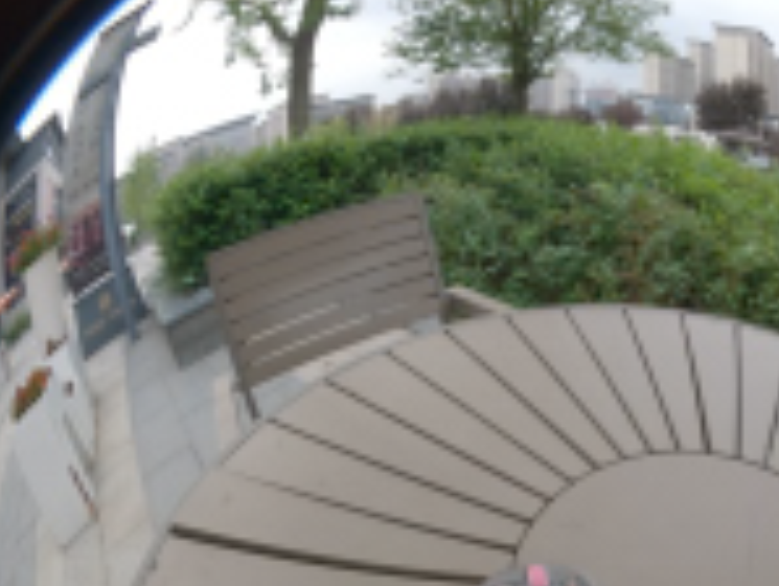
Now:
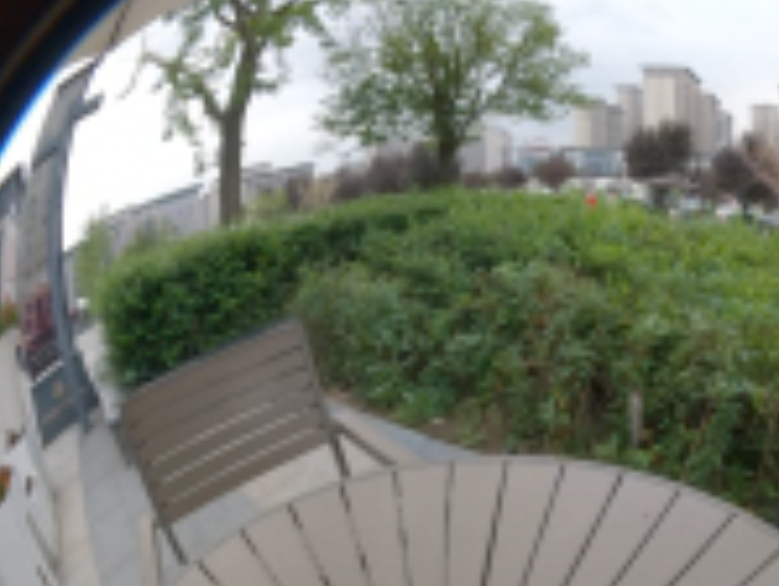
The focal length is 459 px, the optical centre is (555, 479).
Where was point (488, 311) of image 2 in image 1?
[581, 225]
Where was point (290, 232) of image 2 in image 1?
[365, 145]
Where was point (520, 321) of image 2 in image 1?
[614, 237]
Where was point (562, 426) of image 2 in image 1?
hidden
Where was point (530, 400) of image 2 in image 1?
hidden
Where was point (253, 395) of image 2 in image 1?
[363, 257]
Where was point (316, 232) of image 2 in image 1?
[392, 147]
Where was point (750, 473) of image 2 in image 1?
out of view
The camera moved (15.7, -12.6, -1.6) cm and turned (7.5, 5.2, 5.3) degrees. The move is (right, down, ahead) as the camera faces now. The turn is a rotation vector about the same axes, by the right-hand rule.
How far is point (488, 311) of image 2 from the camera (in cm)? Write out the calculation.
Same point in image 1: (581, 225)
Lens distortion: too large to triangulate
Depth ≈ 212.8 cm
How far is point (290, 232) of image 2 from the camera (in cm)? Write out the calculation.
Same point in image 1: (365, 145)
Lens distortion: too large to triangulate
Depth ≈ 270.3 cm
